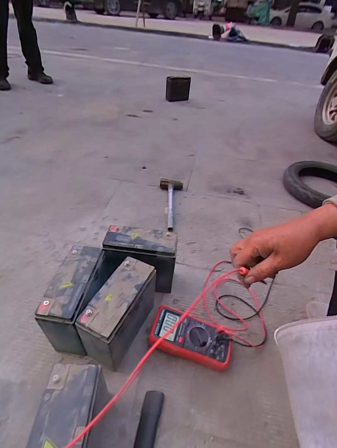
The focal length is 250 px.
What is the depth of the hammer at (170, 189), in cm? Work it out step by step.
Opposite edges: (176, 180), (168, 231)
True span across the view ≈ 20.4 cm
Span in pixels = sqrt((176 - 168)^2 + (231 - 180)^2) = 52 px
Distance from the camera = focal length * true span / span in pixels = 250 * 20.4 / 52 = 98.1 cm
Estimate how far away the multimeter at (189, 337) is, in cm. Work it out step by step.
Opposite edges: (152, 323), (230, 354)
True span across the view ≈ 19.3 cm
Span in pixels = sqrt((230 - 152)^2 + (354 - 323)^2) = 84 px
Distance from the camera = focal length * true span / span in pixels = 250 * 19.3 / 84 = 57.4 cm
